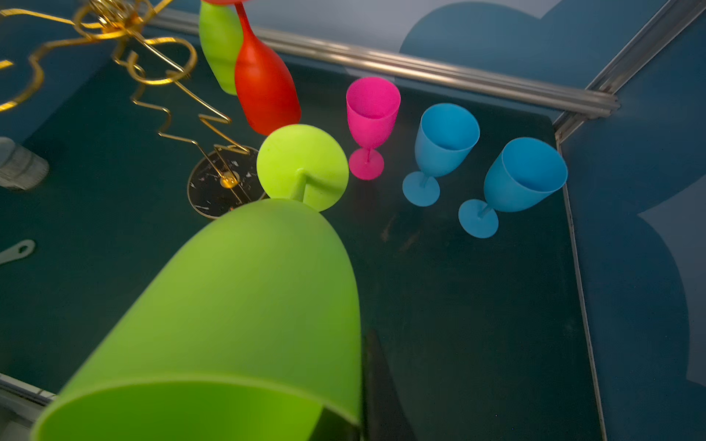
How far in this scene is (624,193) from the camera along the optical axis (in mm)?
431

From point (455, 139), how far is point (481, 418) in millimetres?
379

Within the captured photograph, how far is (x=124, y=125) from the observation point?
1.829 feet

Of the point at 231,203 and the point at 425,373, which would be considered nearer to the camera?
the point at 425,373

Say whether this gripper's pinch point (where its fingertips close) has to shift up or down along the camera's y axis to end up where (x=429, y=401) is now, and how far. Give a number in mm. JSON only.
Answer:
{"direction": "down", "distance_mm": 213}

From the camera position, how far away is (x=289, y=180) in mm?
172

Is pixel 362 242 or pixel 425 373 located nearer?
pixel 425 373

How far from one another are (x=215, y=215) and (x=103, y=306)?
0.210 m

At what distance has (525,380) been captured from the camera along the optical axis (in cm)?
36.1

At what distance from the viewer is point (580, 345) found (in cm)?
38.1

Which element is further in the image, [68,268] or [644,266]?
[68,268]

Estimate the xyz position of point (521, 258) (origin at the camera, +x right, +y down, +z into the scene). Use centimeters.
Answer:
(29.5, 9.4, 43.8)

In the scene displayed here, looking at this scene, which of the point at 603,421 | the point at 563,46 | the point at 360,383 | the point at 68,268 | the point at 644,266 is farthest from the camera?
the point at 563,46

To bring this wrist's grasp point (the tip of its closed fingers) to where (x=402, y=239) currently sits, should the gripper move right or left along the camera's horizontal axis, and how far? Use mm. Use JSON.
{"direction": "right", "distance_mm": 87}

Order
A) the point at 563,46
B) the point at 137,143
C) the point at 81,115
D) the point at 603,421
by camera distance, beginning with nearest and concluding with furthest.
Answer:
the point at 603,421, the point at 563,46, the point at 137,143, the point at 81,115

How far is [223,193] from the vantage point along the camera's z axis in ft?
1.531

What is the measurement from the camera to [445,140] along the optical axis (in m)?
0.413

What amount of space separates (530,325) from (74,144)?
94.5 centimetres

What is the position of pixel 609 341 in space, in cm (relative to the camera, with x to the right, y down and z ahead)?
(39.8, 20.5, 38.8)

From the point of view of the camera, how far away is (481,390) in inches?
13.98

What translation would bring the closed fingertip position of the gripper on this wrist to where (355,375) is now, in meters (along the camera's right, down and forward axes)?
(0.001, -0.009, -0.032)

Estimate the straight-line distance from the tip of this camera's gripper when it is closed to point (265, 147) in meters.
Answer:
0.124

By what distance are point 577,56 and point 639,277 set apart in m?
0.401

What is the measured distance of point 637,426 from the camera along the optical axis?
33.5 cm

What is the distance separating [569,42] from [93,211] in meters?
0.962

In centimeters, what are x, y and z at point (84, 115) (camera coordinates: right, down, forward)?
(-62.7, -18.5, 57.1)

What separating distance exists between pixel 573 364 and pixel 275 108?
0.556 m
